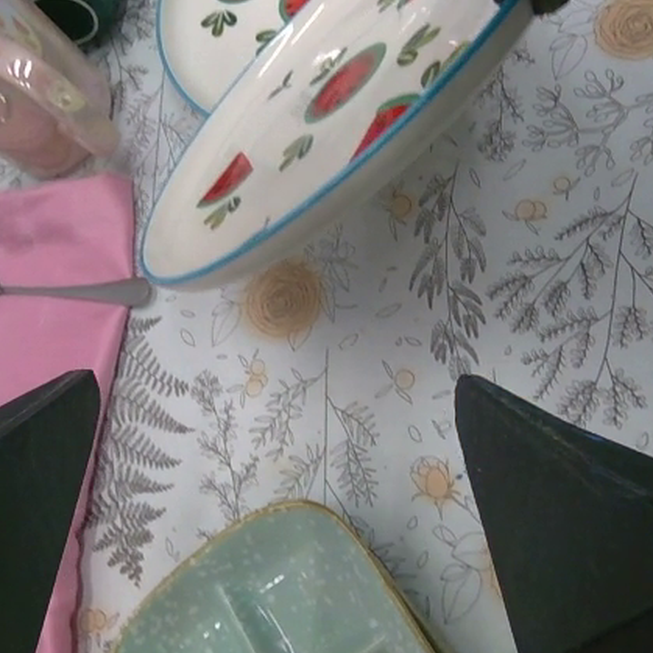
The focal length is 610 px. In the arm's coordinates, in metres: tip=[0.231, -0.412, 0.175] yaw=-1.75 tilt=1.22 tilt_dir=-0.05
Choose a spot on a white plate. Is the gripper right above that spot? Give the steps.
White plate: at (388, 52)
Going straight down, the gripper lands at: (390, 447)
Offset right in the picture ≈ 0.026 m
Offset up in the picture ≈ 0.129 m
Picture right, in the arm's axes = (cos(yaw), sin(yaw)) = (cos(-1.75), sin(-1.75)) = (-0.178, -0.984)
Picture up, in the arm's axes = (-sin(yaw), cos(yaw)) = (0.984, -0.178)
Move = offset right × picture right + offset up × picture up = 0.026 × (-0.178, -0.984) + 0.129 × (0.984, -0.178) = (0.122, -0.049) m
Goal = tip + move = (0.231, -0.412) + (0.122, -0.049) = (0.353, -0.461) m
Length of the move = √(0.122² + (-0.049)²) = 0.131 m
Lined up (within 0.02 m)? 0.131 ≥ 0.02, so no
